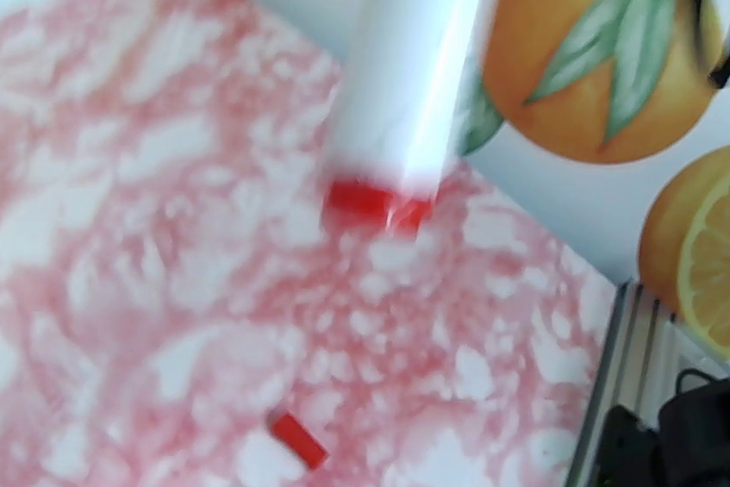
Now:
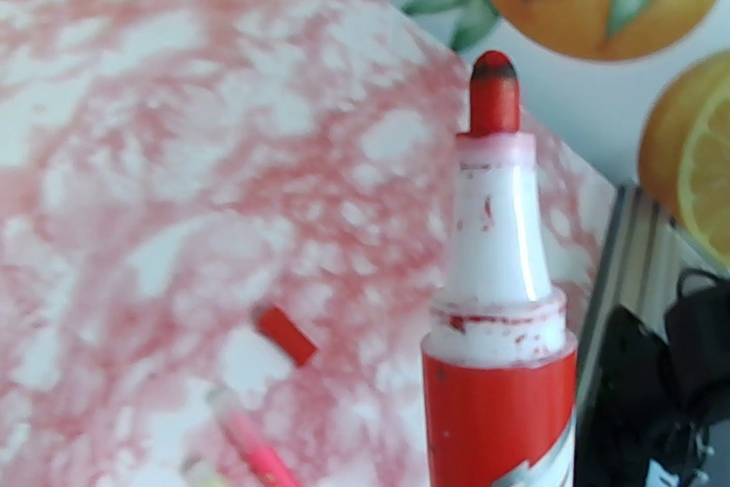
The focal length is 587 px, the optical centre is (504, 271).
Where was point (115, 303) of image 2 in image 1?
[138, 404]
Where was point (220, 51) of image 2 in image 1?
[233, 158]
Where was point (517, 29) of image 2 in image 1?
[520, 133]
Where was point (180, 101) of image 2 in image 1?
[196, 210]
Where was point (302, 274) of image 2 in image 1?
[313, 382]
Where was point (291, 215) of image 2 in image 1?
[303, 325]
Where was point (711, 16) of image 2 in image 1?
[706, 114]
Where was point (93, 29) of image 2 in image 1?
[111, 130]
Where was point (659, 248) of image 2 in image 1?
[659, 344]
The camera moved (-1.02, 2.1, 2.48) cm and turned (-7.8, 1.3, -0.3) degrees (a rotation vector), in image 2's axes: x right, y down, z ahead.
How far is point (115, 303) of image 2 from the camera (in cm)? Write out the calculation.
Match in image 1: (138, 404)
Lens distortion: too large to triangulate
Depth ≈ 26.6 cm
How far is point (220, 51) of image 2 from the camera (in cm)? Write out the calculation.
Match in image 1: (233, 158)
Lens distortion: too large to triangulate
Depth ≈ 39.9 cm
